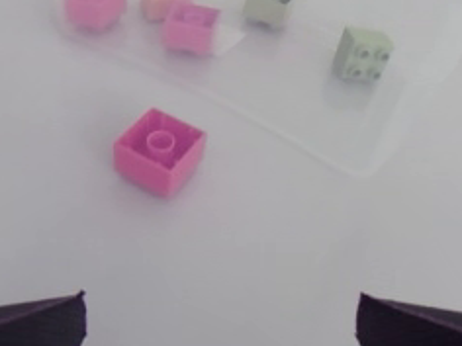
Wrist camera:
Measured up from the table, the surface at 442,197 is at 0.000 metres.
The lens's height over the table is 0.168 metres.
